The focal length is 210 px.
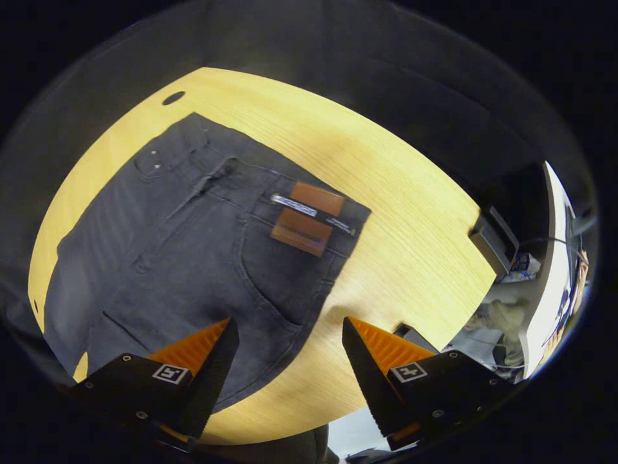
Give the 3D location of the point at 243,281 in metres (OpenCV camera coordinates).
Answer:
(-0.053, 0.046, 0.157)

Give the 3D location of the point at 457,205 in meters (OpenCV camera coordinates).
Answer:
(0.194, -0.039, 0.216)

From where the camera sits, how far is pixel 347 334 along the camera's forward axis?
0.132 m

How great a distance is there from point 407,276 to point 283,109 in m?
0.282

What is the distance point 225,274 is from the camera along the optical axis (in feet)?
0.515

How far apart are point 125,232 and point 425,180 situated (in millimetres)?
361

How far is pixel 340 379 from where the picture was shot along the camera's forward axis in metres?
0.157

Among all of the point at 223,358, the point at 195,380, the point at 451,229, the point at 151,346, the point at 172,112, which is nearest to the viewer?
the point at 195,380

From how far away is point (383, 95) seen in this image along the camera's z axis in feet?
1.611

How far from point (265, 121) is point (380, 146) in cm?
15.3

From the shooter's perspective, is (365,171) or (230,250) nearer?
(230,250)

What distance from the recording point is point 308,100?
24.9 centimetres

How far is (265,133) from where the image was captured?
9.04 inches

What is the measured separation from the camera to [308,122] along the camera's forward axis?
236 millimetres

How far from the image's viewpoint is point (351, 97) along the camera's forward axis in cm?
56.3

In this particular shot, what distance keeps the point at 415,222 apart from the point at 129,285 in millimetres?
313

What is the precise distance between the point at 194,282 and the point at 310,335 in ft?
0.387

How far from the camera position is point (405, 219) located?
206mm

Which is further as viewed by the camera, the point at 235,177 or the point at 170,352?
the point at 235,177

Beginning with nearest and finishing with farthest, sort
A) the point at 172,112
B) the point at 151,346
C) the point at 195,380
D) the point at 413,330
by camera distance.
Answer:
the point at 195,380 < the point at 151,346 < the point at 413,330 < the point at 172,112

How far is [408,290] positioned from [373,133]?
0.218 metres

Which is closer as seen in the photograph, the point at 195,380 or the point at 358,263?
the point at 195,380

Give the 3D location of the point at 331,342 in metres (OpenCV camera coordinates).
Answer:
(0.024, 0.116, 0.168)
